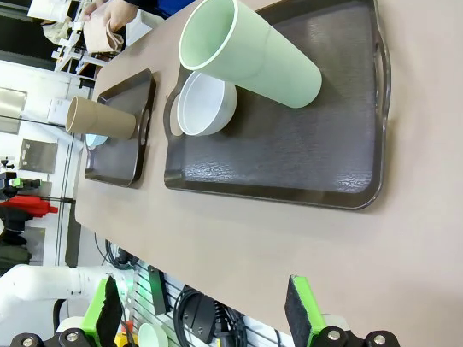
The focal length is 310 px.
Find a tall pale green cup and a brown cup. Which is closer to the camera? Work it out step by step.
Tall pale green cup: at (227, 43), depth ≈ 24.1 cm
Brown cup: at (89, 117), depth ≈ 65.7 cm
Comparison: 24.1 < 65.7
Closer to the camera: tall pale green cup
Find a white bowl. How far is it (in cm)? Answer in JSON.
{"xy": [207, 104], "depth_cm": 49.7}
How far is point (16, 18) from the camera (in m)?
3.280
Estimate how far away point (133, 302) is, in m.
0.973
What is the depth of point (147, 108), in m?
0.683
